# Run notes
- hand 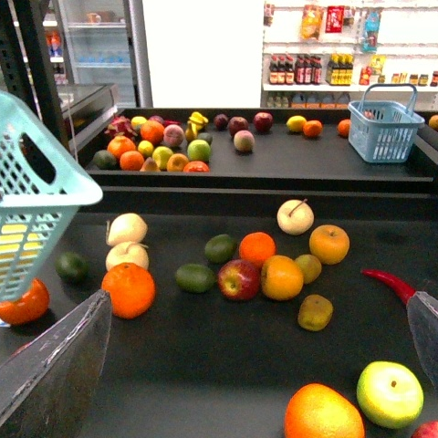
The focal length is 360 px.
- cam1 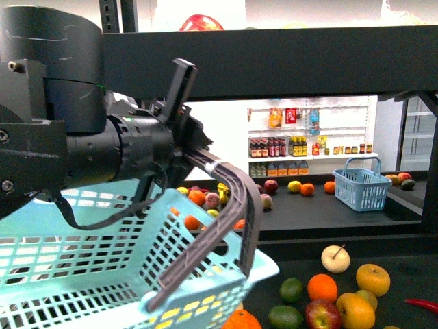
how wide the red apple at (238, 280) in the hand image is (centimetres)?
8.0
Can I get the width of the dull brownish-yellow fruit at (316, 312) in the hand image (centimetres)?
5.6
